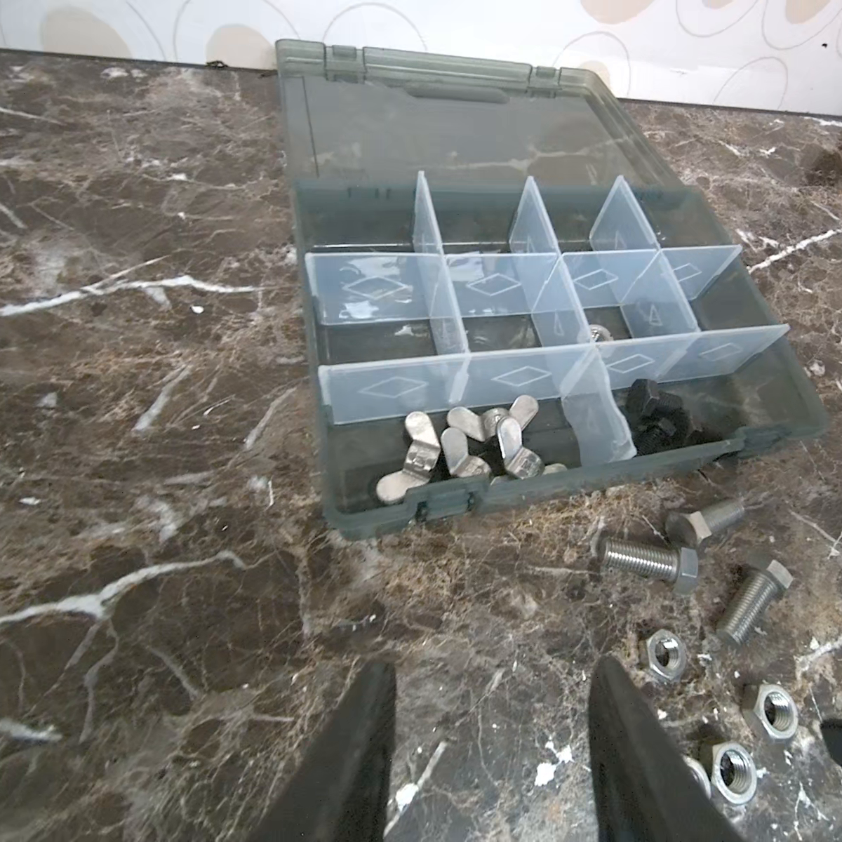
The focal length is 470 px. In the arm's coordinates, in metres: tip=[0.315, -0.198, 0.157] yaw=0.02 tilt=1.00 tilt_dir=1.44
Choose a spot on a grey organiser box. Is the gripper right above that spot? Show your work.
Grey organiser box: at (498, 223)
Going straight down, the gripper lands at: (416, 697)
Offset right in the picture: about 0.035 m
Offset up in the picture: about 0.277 m
Picture right, in the arm's axes = (cos(yaw), sin(yaw)) = (cos(0.02), sin(0.02)) = (1.000, 0.020)
Picture up, in the arm's axes = (-sin(yaw), cos(yaw)) = (-0.020, 1.000)
Move = offset right * picture right + offset up * picture up = 0.035 * (1.000, 0.020) + 0.277 * (-0.020, 1.000) = (0.029, 0.278) m
Target = tip + move = (0.315, -0.198) + (0.029, 0.278) = (0.344, 0.080) m
Length of the move = sqrt(0.029^2 + 0.278^2) = 0.280 m
Lined up (within 0.02 m)? 0.280 >= 0.02, so no
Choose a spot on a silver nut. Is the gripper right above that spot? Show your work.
Silver nut: at (770, 711)
Going straight down, the gripper lands at: (416, 697)
Offset right in the picture: about 0.190 m
Offset up in the picture: about -0.007 m
Picture right, in the arm's axes = (cos(yaw), sin(yaw)) = (cos(0.02), sin(0.02)) = (1.000, 0.020)
Picture up, in the arm's axes = (-sin(yaw), cos(yaw)) = (-0.020, 1.000)
Move = offset right * picture right + offset up * picture up = 0.190 * (1.000, 0.020) + (-0.007) * (-0.020, 1.000) = (0.190, -0.003) m
Target = tip + move = (0.315, -0.198) + (0.190, -0.003) = (0.505, -0.201) m
Length of the move = sqrt(0.190^2 + (-0.003)^2) = 0.190 m
Lined up (within 0.02 m)? 0.190 >= 0.02, so no
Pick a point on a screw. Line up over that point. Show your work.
Screw: at (657, 563)
Going straight down, the gripper lands at: (416, 697)
Offset right in the picture: about 0.125 m
Offset up in the picture: about 0.061 m
Picture right, in the arm's axes = (cos(yaw), sin(yaw)) = (cos(0.02), sin(0.02)) = (1.000, 0.020)
Picture up, in the arm's axes = (-sin(yaw), cos(yaw)) = (-0.020, 1.000)
Move = offset right * picture right + offset up * picture up = 0.125 * (1.000, 0.020) + 0.061 * (-0.020, 1.000) = (0.124, 0.064) m
Target = tip + move = (0.315, -0.198) + (0.124, 0.064) = (0.439, -0.134) m
Length of the move = sqrt(0.124^2 + 0.064^2) = 0.140 m
Already lined up (within 0.02 m)? 0.140 >= 0.02, so no
